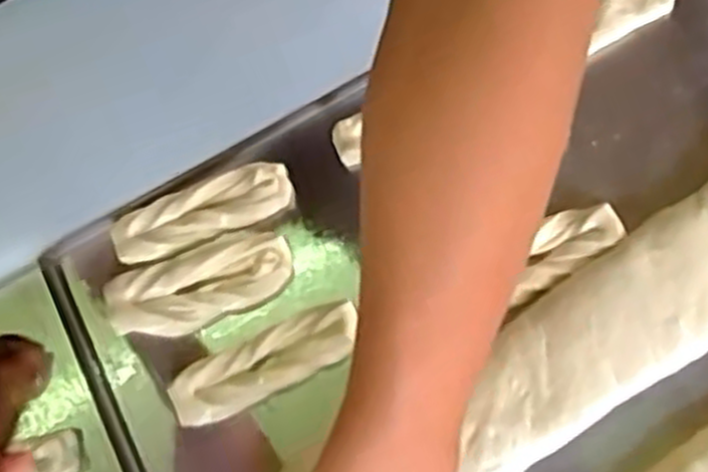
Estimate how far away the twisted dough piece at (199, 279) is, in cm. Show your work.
Edges: (109, 321), (292, 254)
Real span ≈ 12.6 cm
Apparent span = sqrt((292 - 109)^2 + (321 - 254)^2) = 195 px
Focal length ≈ 780 px
Depth = focal length * real span / apparent span = 780 * 12.6 / 195 = 50.4 cm
